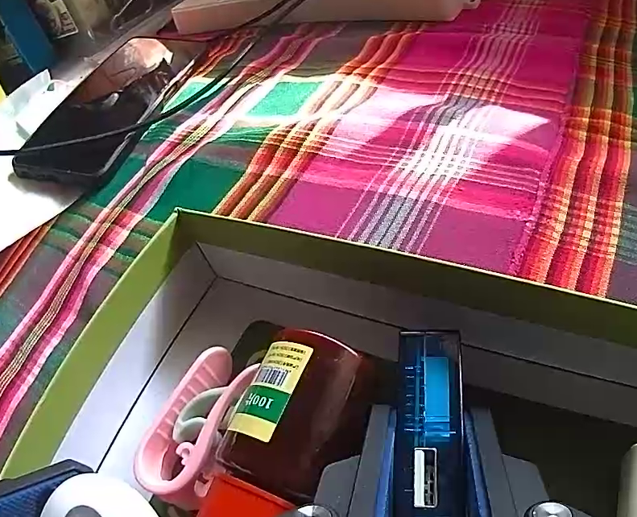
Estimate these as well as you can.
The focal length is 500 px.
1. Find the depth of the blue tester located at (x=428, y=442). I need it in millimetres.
102 mm
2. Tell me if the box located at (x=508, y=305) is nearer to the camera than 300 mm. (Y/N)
Y
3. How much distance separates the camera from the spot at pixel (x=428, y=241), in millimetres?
170 mm
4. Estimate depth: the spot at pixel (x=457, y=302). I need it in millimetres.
122 mm
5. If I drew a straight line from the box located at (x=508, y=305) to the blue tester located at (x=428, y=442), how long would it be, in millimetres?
39 mm
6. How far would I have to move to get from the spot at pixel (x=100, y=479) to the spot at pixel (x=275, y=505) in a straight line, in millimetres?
45 mm
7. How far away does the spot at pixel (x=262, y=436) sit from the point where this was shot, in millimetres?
104 mm
